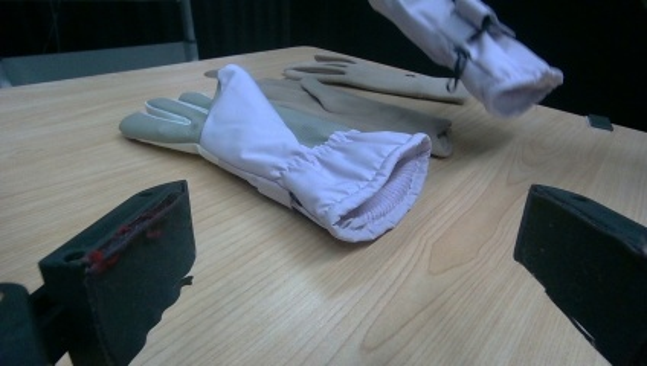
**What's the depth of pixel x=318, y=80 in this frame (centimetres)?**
Approx. 44.2cm

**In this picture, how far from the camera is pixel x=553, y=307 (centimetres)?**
Approx. 16.2cm

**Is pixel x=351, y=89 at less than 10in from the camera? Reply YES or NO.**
NO

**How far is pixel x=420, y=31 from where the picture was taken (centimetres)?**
Approx. 26.4cm

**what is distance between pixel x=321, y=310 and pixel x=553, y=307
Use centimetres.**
Approx. 11.5cm

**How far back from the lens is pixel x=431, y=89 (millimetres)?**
Approx. 428mm

